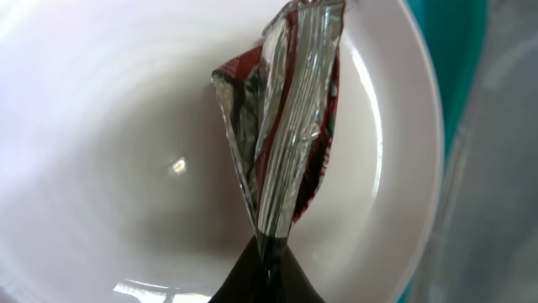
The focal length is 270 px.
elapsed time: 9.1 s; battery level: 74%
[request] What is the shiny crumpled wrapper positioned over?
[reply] A round white dish
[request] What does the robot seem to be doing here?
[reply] It seems to be moving a crumpled shiny wrapper over a white dish.
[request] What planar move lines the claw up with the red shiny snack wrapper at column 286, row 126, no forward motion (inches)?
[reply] 0 in right and 2 in up in the tool frame.
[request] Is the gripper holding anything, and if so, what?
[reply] Yes, its dark tips are pinching a crumpled silver and red wrapper.
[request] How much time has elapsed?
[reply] 9.1 s
